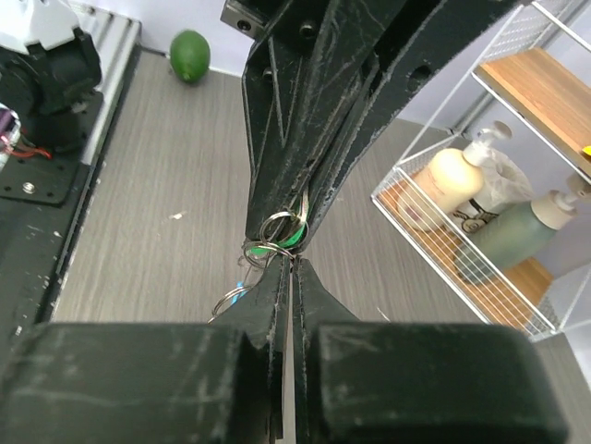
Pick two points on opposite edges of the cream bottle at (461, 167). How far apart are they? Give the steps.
Actual span: about 18.7 cm
Opposite edges: (406, 223), (504, 125)
Span in pixels = sqrt((504 - 406)^2 + (223 - 125)^2) = 139 px
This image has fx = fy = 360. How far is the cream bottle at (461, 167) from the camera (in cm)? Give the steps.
Distance from the camera = focal length * actual span / span in pixels = 360 * 18.7 / 139 = 48.4 cm
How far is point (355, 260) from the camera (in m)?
0.506
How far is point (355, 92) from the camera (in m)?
0.120
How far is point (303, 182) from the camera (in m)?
0.130
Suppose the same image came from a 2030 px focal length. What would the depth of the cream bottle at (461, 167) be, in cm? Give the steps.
Distance from the camera = focal length * actual span / span in pixels = 2030 * 18.7 / 139 = 273.1 cm
